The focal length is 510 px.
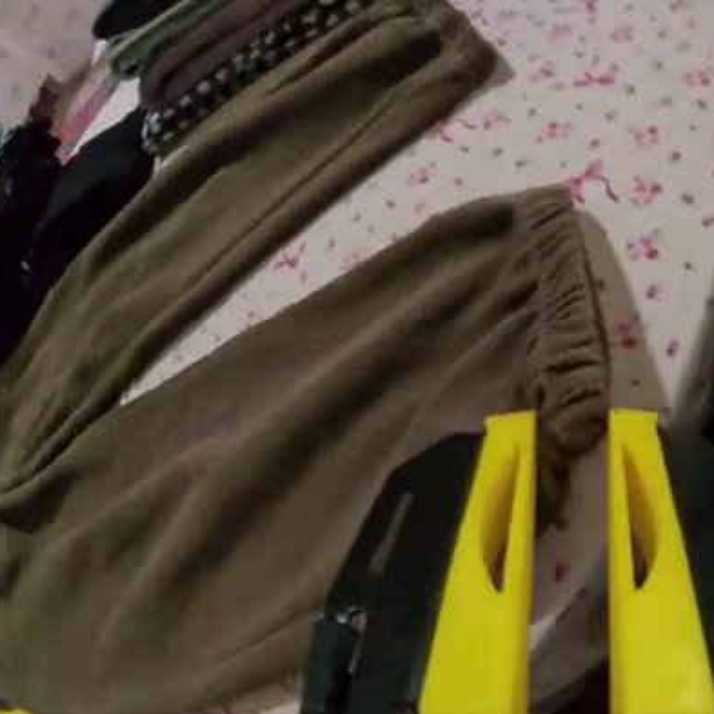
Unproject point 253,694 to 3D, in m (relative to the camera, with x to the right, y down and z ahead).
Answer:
(-0.075, 0.186, 0.261)

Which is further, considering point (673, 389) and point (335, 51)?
point (335, 51)

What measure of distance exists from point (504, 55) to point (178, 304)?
0.301 m

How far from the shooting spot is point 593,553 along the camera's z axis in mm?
173

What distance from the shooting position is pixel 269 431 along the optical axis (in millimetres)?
285

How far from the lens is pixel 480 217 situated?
0.827 ft

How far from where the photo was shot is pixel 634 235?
0.209 m

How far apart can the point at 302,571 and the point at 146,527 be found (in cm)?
14.6

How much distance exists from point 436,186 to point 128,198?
428 mm

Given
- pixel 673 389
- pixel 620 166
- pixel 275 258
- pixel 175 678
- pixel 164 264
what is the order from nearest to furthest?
1. pixel 673 389
2. pixel 620 166
3. pixel 175 678
4. pixel 275 258
5. pixel 164 264

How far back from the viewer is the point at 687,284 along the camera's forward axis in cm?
18.5

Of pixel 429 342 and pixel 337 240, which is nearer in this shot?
pixel 429 342

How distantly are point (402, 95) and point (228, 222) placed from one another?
0.172 meters

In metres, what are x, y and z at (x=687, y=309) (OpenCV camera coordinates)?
(0.136, -0.024, 0.181)

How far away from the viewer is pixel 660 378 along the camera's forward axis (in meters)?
0.179

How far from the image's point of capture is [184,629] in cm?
30.2

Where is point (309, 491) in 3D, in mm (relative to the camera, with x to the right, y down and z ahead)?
(-27, 70, 272)

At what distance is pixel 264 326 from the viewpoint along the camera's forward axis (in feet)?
1.093

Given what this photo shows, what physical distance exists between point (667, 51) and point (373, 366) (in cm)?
25.1

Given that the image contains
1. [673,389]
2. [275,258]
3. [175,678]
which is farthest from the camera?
[275,258]

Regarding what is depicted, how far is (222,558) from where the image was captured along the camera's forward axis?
0.972 feet

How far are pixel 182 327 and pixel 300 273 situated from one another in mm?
128

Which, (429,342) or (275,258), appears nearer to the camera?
(429,342)
